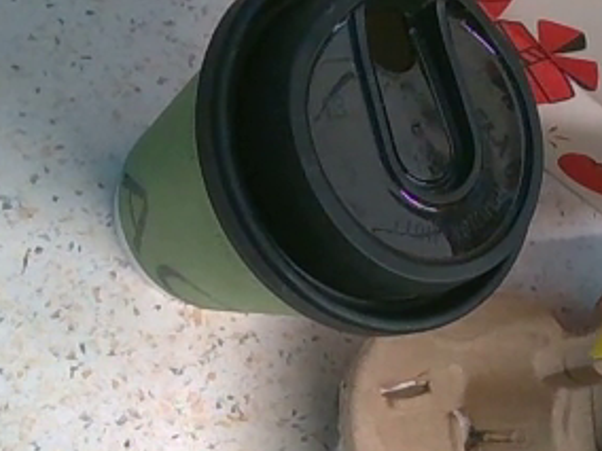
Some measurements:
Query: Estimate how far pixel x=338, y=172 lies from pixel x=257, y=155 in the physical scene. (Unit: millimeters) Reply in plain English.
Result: Somewhere around 17 mm.
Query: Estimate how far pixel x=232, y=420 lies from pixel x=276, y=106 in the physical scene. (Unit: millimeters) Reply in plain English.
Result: Somewhere around 143 mm.
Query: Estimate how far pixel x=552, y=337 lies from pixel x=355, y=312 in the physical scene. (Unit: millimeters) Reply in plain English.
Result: Somewhere around 149 mm.
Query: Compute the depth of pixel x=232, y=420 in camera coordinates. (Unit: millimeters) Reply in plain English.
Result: Its depth is about 276 mm.
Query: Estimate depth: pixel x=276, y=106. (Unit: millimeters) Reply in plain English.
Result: 164 mm.
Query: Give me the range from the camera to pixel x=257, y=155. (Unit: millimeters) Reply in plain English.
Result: Maybe 169 mm.
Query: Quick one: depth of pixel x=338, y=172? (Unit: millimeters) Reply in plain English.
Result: I'd estimate 165 mm.
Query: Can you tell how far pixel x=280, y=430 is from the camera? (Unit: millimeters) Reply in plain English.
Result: Estimated at 284 mm.
